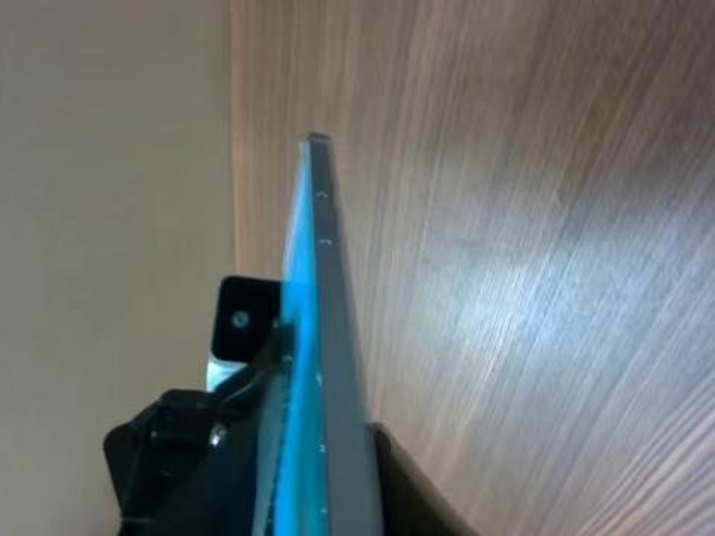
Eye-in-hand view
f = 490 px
> Is pixel (106, 186) less than 40 centimetres away from where the picture was taken?
Nope
> does pixel (87, 121) sit further than 20 centimetres away from the lens
Yep
> Is pixel (230, 322) or is pixel (310, 26) the farther one from the camera?
Pixel (310, 26)
> How far is it from pixel (87, 121) over to pixel (106, 186), in cm?
7.1 centimetres
> How far off is pixel (231, 180) from whoever took this picture, in cm?
61.7 centimetres
> Has pixel (474, 253) got more than 30 centimetres of space between it and the camera?
Yep
> How far is pixel (356, 188) from where the picture was taken, in cm?
48.4 centimetres
> Pixel (310, 26) to pixel (356, 188), how far, in cm?
15.7 centimetres
